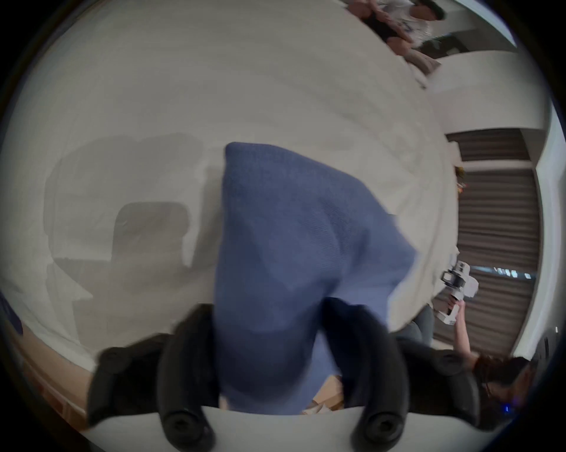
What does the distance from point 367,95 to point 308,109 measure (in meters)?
0.141

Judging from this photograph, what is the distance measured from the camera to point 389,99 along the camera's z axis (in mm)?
213

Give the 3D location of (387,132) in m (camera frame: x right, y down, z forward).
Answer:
(0.159, -0.143, 0.196)

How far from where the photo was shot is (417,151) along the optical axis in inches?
10.60

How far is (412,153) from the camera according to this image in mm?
251

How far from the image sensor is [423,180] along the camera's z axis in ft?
0.877

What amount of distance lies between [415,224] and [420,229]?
0.122 ft

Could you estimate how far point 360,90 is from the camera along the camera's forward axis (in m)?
0.170

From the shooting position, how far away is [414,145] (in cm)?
25.5

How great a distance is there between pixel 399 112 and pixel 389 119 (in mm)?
81

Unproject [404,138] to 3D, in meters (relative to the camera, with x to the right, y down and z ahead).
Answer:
(0.228, -0.167, 0.231)

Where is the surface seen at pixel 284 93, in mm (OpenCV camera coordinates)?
(1, -116, 116)

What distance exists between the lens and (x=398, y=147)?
0.699 feet

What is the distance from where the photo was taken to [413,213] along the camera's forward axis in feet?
0.818

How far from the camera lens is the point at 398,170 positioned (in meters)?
0.213
